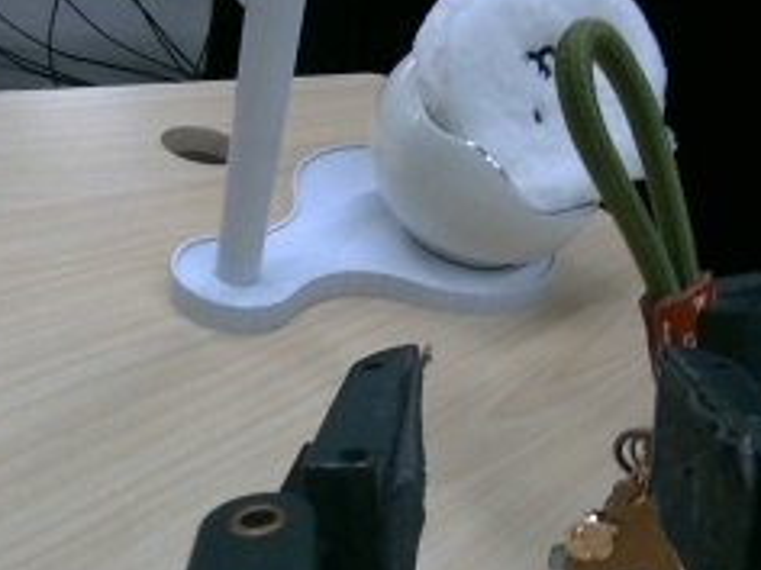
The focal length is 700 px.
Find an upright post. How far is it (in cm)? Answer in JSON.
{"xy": [262, 111], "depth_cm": 27.1}
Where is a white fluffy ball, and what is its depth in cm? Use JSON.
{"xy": [514, 75], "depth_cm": 35.3}
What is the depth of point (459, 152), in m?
0.334
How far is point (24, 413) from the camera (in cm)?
24.8
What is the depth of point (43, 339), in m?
0.276
